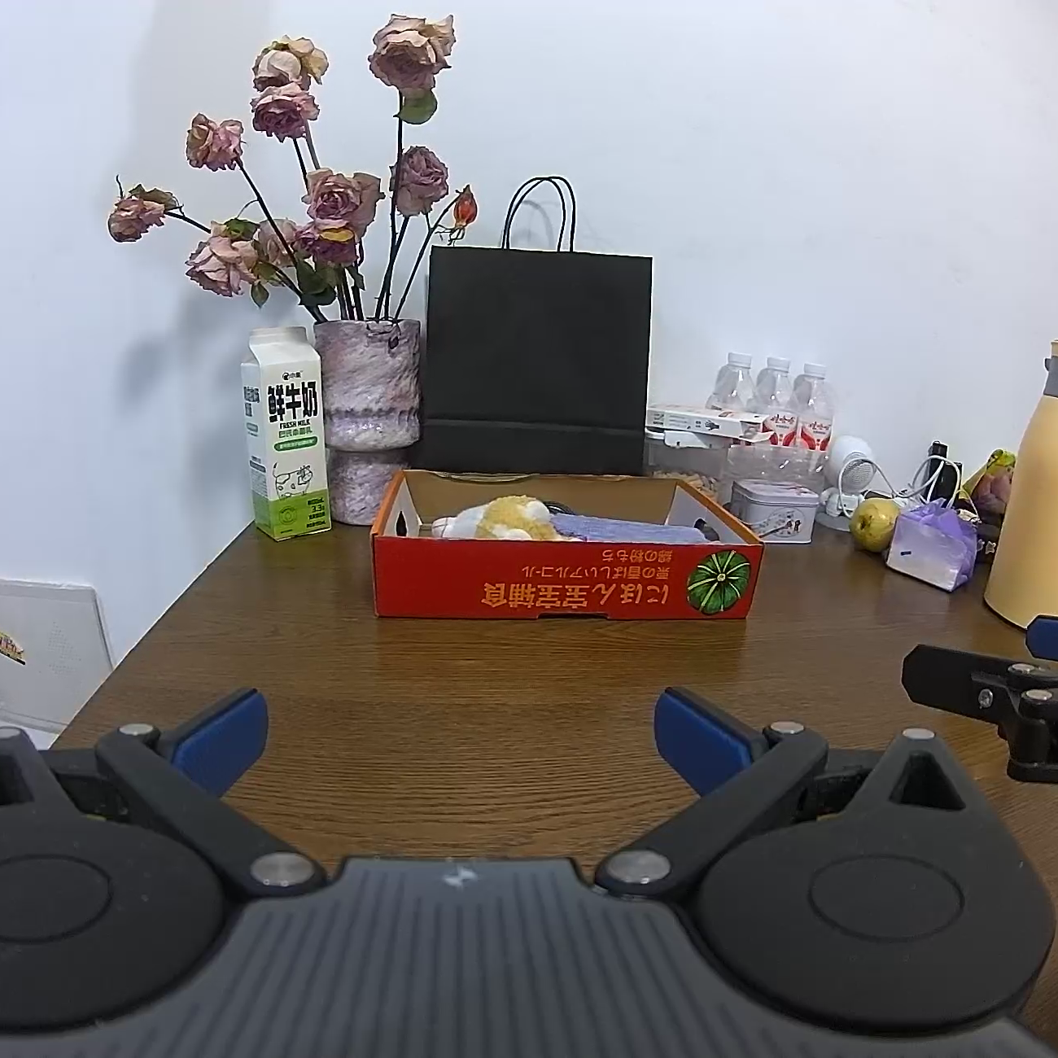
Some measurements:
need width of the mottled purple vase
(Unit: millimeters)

106 millimeters.

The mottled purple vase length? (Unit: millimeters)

231 millimeters.

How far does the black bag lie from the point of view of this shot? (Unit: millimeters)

648 millimeters.

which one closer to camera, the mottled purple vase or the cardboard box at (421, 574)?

The cardboard box.

